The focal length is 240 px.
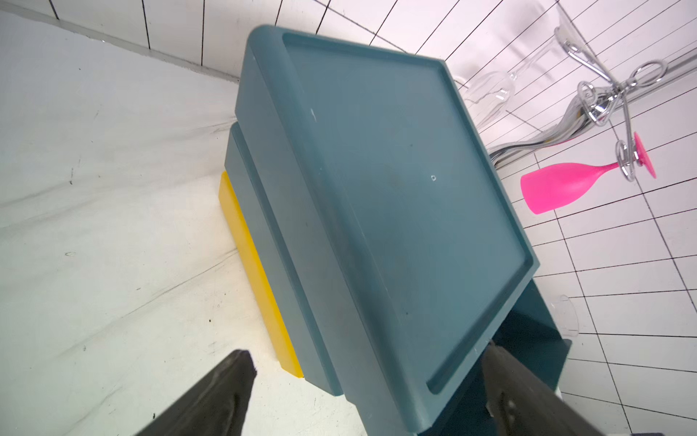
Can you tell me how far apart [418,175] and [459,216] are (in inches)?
1.69

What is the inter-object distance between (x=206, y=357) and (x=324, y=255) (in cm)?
21.5

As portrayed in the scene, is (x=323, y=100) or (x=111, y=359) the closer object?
(x=323, y=100)

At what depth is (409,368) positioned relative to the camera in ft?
0.37

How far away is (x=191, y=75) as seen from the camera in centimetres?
32.2

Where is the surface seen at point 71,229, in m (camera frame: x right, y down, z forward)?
(-0.260, 0.009, 0.221)

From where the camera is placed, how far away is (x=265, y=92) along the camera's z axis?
129mm

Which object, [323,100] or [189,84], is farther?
[189,84]

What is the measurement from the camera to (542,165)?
2.242ft

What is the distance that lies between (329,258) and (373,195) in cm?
4.1

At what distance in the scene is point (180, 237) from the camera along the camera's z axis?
0.26 m

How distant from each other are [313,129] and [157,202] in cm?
23.8

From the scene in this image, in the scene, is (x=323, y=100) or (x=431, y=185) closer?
(x=323, y=100)

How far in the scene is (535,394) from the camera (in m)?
0.07

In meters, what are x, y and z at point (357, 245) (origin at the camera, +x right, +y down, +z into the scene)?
(0.000, 0.012, 0.119)

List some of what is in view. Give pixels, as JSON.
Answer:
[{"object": "yellow strip", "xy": [256, 271]}]

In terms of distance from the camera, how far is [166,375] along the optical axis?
22.8cm

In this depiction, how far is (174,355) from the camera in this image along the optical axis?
235 millimetres
